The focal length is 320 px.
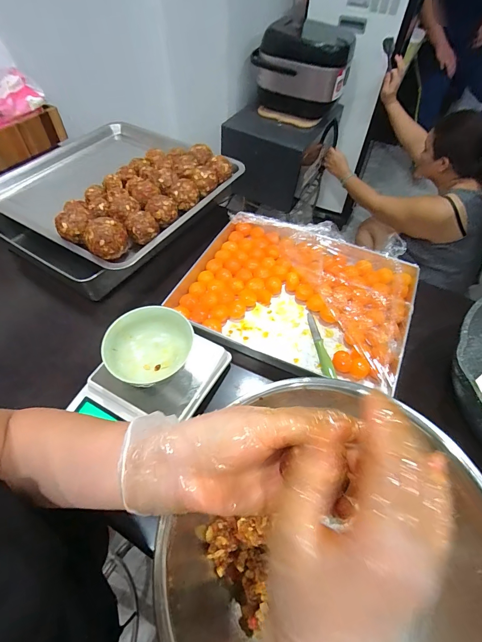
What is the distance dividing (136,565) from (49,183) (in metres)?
1.035

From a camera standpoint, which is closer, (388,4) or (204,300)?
(204,300)

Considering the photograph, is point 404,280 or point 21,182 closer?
point 404,280

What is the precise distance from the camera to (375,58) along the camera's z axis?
1.282 m

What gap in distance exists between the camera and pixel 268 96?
126.2 centimetres

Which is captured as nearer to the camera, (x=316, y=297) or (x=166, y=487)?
(x=166, y=487)

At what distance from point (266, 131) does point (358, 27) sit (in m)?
0.493

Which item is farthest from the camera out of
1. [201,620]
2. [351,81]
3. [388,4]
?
[351,81]

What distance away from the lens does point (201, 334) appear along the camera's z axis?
0.498 m

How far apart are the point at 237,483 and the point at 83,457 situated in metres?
0.130

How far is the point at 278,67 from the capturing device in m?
1.234

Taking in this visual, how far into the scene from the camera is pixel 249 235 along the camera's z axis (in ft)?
2.200

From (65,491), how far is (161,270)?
46.5cm

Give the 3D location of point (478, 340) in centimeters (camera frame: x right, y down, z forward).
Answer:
(39.3, 3.2, 53.5)

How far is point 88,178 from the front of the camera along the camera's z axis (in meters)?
0.738

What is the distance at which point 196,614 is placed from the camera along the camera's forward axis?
1.245ft

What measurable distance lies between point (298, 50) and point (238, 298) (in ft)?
3.823

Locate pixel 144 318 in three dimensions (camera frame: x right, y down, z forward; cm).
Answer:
(-13.1, -0.3, 44.2)

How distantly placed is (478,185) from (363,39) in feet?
2.388

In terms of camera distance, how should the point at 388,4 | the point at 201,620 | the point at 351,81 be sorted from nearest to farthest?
the point at 201,620 < the point at 388,4 < the point at 351,81

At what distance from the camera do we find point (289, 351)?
1.694ft

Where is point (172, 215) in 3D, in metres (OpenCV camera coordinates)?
(-0.122, -0.188, 0.574)

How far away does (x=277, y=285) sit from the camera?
590mm
